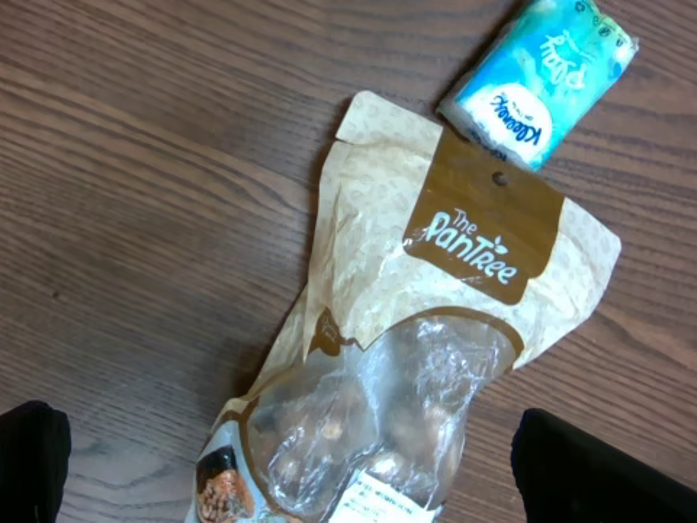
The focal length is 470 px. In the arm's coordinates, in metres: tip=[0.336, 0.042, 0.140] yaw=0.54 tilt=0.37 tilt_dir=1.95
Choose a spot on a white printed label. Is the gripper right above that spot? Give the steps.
White printed label: at (363, 496)
Spot straight below the gripper: (266, 303)
Error right in the picture ~ 0.044 m
Error up in the picture ~ -0.082 m
Picture right, in the arm's axes = (cos(yaw), sin(yaw)) = (cos(0.54), sin(0.54)) = (0.858, 0.514)
Picture up, in the arm's axes = (-sin(yaw), cos(yaw)) = (-0.514, 0.858)
Move = error right * picture right + error up * picture up = 0.044 * (0.858, 0.514) + (-0.082) * (-0.514, 0.858) = (0.080, -0.048) m
Goal = tip + move = (0.336, 0.042) + (0.080, -0.048) = (0.416, -0.006) m
Length of the move = sqrt(0.080**2 + (-0.048)**2) = 0.093 m
Lined up (within 0.02 m)? 0.093 >= 0.02, so no
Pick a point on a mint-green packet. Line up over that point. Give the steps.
Mint-green packet: at (556, 60)
Spot straight below the gripper: (266, 303)
Error right in the picture ~ 0.128 m
Error up in the picture ~ 0.114 m
Picture right, in the arm's axes = (cos(yaw), sin(yaw)) = (cos(0.54), sin(0.54)) = (0.858, 0.514)
Picture up, in the arm's axes = (-sin(yaw), cos(yaw)) = (-0.514, 0.858)
Move = error right * picture right + error up * picture up = 0.128 * (0.858, 0.514) + 0.114 * (-0.514, 0.858) = (0.051, 0.164) m
Goal = tip + move = (0.336, 0.042) + (0.051, 0.164) = (0.387, 0.206) m
Length of the move = sqrt(0.051**2 + 0.164**2) = 0.172 m
Lined up before moving (within 0.02 m)? 0.172 >= 0.02, so no
